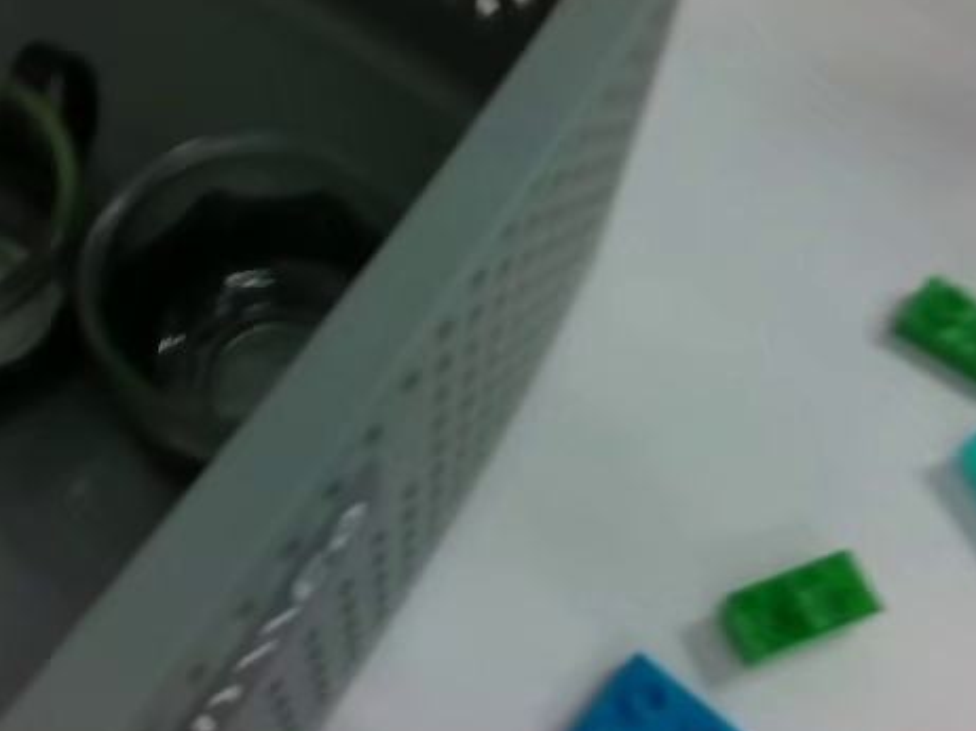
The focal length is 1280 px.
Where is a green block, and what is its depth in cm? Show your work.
Position in the image: (786, 611)
Opposite edges: (727, 635), (862, 579)
Size in the image = √((862 − 727)² + (635 − 579)²) = 146 px
Physical size ≈ 3.3 cm
Distance = focal length × physical size ÷ size in the image = 1280 × 3.3 ÷ 146 = 28.9 cm
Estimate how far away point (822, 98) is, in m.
0.37
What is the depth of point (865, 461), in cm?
32.0
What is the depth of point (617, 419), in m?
0.32
